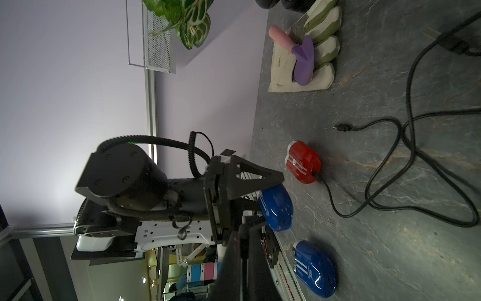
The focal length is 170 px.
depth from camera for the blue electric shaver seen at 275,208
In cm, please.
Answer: 20.3cm
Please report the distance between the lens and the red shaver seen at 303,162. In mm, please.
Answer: 269mm
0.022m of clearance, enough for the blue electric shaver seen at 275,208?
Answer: no
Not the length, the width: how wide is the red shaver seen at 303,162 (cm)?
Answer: 6.2cm
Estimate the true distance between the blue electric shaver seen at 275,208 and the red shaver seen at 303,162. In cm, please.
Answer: 9.9cm
